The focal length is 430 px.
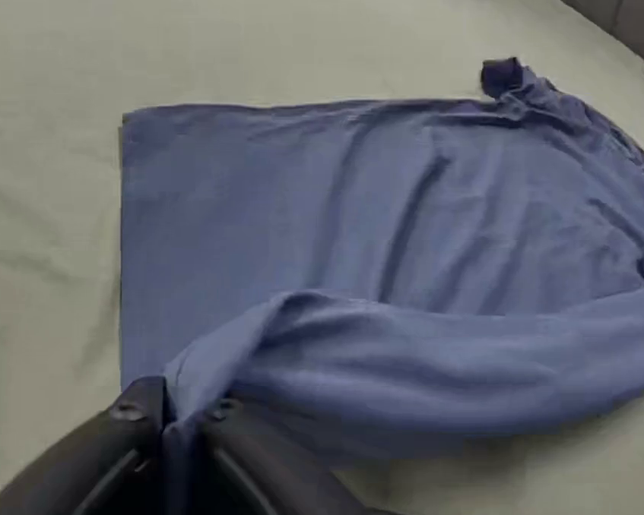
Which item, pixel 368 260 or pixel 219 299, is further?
pixel 368 260

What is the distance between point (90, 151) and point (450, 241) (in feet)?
1.049

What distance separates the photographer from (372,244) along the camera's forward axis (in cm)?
32.6

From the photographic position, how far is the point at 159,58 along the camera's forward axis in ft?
1.523

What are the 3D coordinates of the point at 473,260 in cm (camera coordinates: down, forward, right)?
(0.5, 33.7, 12.0)

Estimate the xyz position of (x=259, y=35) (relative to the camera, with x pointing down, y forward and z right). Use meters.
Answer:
(-0.305, 0.542, -0.072)

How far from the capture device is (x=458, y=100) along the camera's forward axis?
0.489 metres

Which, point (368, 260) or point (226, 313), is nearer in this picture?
point (226, 313)

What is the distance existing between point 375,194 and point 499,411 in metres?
0.227

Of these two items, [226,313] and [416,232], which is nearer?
[226,313]

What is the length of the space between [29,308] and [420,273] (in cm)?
27.4

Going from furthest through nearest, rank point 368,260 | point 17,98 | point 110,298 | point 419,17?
1. point 419,17
2. point 17,98
3. point 368,260
4. point 110,298

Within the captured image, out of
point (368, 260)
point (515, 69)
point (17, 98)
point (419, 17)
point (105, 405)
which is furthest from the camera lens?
point (419, 17)

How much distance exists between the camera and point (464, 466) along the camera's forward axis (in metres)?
0.246

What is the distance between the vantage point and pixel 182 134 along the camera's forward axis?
367 millimetres

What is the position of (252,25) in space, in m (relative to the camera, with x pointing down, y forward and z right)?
(-0.335, 0.562, -0.085)

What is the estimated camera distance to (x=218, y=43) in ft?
1.669

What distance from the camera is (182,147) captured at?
35.7cm

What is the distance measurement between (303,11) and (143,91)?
355mm

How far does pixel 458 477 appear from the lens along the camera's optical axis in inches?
9.49

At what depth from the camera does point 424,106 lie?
0.466m

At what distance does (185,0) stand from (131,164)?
0.452m

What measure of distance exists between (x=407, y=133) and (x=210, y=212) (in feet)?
0.732
